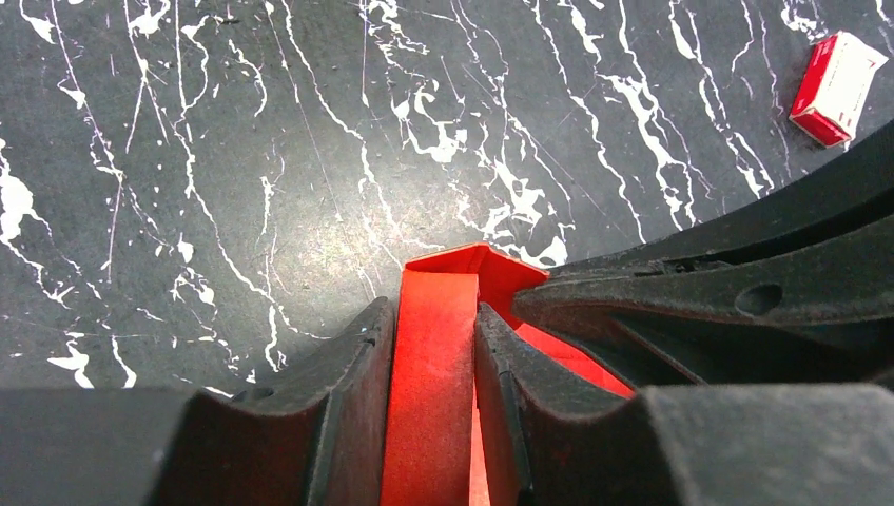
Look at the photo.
Tell me the width of the small red-and-white packet at <846, 62> in the real world. Use cm.
4.0 centimeters
How long is the small red-and-white packet at <846, 62> physically? Use cm.
7.5 centimeters
Tell me the distance from the viewpoint to the small red-and-white packet at <846, 62>. Use cm.
30.6 centimeters
